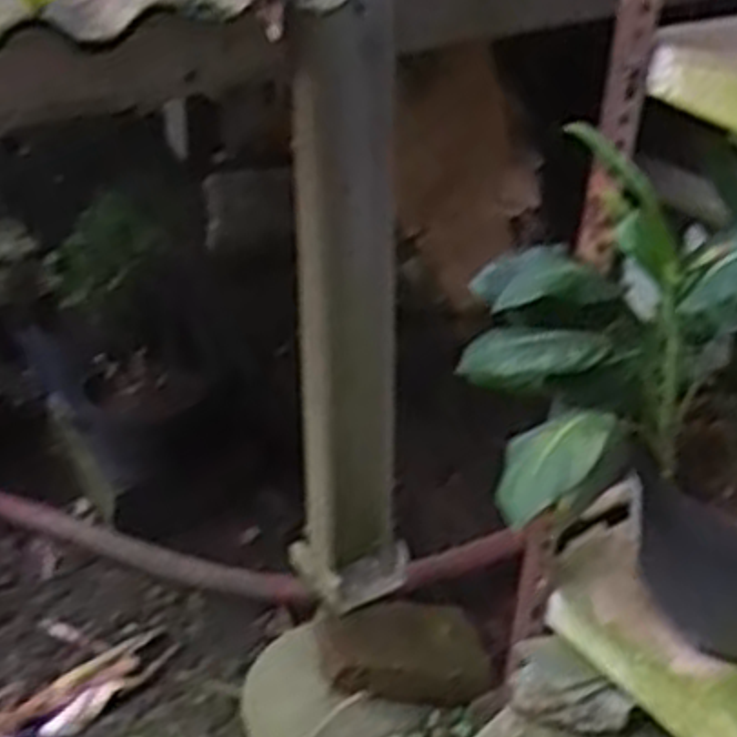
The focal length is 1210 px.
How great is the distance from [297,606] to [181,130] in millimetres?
1183

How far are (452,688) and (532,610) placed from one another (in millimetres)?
140

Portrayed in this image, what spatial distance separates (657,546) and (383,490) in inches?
11.86

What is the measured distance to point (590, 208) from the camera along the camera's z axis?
2.774ft

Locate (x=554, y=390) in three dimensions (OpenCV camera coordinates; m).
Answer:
(0.131, 0.015, 0.852)

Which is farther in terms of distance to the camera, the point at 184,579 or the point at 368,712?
the point at 184,579

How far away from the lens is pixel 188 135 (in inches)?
87.54

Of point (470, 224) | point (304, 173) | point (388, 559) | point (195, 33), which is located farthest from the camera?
point (470, 224)

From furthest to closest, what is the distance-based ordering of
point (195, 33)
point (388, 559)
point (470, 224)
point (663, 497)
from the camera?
point (470, 224) > point (388, 559) > point (663, 497) > point (195, 33)

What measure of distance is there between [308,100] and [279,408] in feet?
1.842

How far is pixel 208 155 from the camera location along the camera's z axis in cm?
229.5

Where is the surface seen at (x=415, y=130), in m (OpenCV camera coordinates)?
(0.052, -0.261, 1.312)

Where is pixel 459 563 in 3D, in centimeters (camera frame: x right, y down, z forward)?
(9.2, 19.6, 123.1)

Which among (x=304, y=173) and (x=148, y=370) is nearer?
(x=304, y=173)

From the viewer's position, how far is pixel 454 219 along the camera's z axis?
1.421 m

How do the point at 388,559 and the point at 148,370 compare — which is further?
the point at 148,370

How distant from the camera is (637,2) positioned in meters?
0.768

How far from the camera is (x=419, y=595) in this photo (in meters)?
1.161

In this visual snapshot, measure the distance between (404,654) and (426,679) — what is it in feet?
0.098

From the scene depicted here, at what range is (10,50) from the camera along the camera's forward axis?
0.645m

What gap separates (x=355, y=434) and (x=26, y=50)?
0.524m

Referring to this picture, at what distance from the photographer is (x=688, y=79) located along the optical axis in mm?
755

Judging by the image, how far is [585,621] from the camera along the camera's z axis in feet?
3.218
